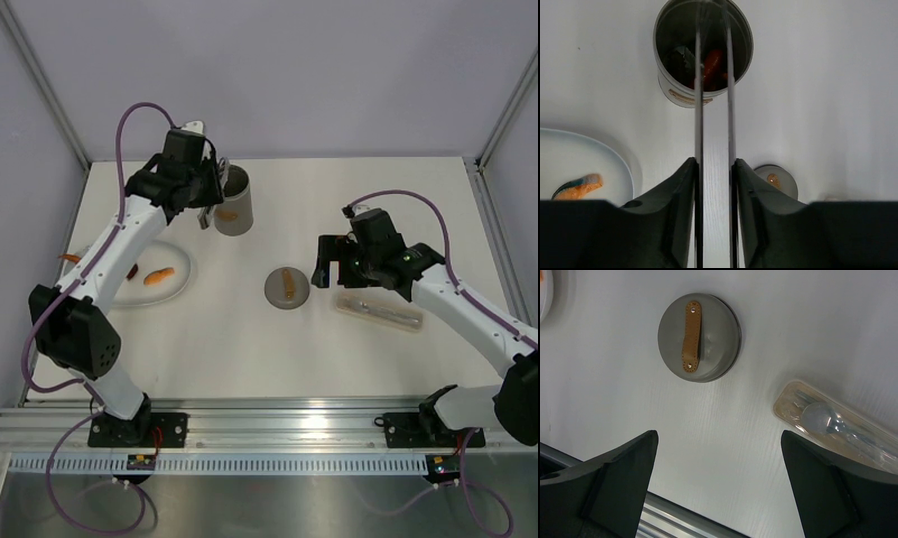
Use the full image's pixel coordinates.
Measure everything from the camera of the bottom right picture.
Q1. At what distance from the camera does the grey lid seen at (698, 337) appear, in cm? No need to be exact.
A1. roughly 26 cm

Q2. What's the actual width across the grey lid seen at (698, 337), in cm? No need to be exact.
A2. roughly 11 cm

